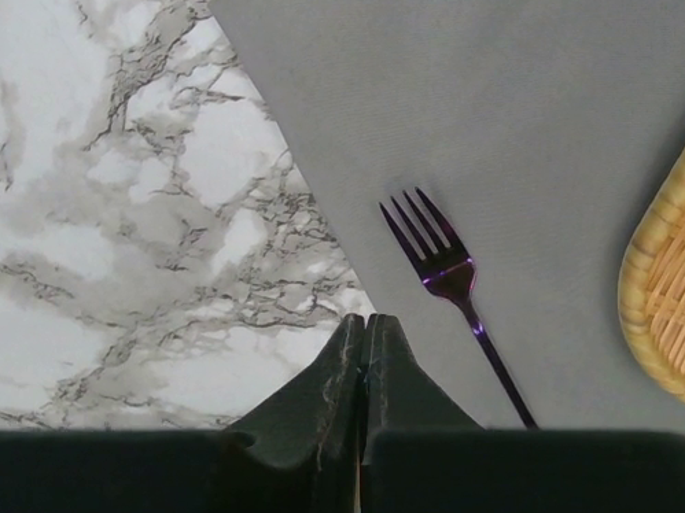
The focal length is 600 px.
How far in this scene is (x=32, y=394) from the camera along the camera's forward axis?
0.362 m

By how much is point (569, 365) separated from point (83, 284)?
0.247m

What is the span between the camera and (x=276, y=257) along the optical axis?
0.288 metres

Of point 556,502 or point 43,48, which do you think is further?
point 43,48

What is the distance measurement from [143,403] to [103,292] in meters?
0.069

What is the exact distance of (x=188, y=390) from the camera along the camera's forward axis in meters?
0.333

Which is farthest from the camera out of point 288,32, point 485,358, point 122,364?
point 122,364

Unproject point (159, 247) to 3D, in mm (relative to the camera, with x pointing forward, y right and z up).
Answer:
(301, -88, 4)

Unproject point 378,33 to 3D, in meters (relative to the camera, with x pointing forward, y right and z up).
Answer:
(0.231, 0.014, 0.087)

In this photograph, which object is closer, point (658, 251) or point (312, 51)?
point (658, 251)

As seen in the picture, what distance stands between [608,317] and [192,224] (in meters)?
0.197

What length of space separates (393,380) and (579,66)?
16.8 cm

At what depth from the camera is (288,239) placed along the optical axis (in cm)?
28.2

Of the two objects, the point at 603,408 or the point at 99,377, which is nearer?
the point at 603,408

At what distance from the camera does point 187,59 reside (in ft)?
0.853

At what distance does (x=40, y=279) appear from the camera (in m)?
0.326

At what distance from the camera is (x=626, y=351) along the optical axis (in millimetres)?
256

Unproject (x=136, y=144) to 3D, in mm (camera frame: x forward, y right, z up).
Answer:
(282, -94, 51)

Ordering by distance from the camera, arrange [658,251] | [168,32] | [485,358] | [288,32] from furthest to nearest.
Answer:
1. [485,358]
2. [168,32]
3. [288,32]
4. [658,251]

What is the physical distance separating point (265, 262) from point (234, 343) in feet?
0.170

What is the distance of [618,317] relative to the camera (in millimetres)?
250

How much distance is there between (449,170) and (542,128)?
0.041m

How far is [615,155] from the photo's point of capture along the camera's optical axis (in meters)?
0.221
